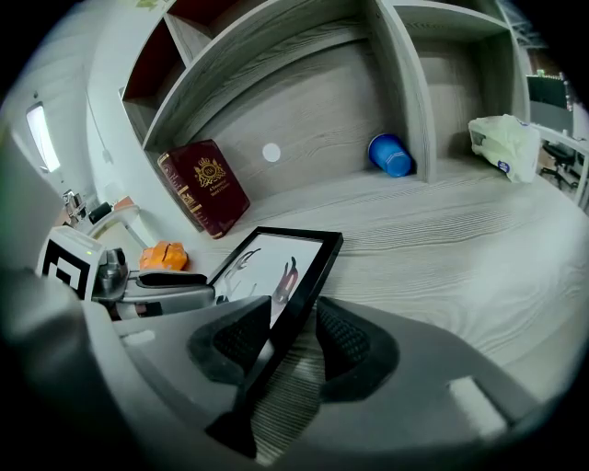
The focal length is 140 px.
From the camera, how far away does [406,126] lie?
6.68 inches

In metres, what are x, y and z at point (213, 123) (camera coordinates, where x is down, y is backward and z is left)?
(-0.297, -0.293, 0.224)

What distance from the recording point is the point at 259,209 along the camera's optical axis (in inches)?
13.81

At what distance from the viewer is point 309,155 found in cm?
30.4

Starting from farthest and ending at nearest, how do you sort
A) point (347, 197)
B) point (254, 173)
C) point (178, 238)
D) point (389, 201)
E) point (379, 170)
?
point (178, 238) → point (254, 173) → point (379, 170) → point (347, 197) → point (389, 201)

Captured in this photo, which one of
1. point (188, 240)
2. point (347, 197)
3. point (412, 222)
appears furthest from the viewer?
point (188, 240)

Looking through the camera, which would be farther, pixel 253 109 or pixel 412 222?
pixel 253 109

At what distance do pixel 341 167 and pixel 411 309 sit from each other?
12.22 inches

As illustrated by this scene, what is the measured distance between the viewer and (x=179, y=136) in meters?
0.32

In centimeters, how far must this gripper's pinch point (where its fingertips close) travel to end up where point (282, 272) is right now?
3.5

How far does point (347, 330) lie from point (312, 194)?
264 mm

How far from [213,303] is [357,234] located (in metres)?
0.19

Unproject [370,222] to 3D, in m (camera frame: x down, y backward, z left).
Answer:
(-0.011, -0.156, -0.092)

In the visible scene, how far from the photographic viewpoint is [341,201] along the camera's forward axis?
0.720ft

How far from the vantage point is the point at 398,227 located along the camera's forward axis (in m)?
0.13

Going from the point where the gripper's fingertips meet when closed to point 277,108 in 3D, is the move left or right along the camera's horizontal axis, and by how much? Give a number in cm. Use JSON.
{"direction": "left", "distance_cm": 3.1}

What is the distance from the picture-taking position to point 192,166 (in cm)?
24.7

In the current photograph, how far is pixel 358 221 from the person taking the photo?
166 mm

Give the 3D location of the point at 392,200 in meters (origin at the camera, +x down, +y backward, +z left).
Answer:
(-0.044, -0.169, -0.137)

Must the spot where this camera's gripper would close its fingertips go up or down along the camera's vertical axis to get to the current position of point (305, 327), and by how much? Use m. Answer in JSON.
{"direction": "down", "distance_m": 0.023}

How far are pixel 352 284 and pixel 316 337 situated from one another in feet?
0.17

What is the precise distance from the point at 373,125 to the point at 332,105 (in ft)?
0.31

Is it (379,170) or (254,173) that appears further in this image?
(254,173)

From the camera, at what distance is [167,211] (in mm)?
664

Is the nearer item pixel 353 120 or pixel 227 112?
pixel 353 120

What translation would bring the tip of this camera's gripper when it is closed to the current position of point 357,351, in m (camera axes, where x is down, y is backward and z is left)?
(0.004, 0.056, -0.037)

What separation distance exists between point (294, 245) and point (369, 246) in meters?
0.08
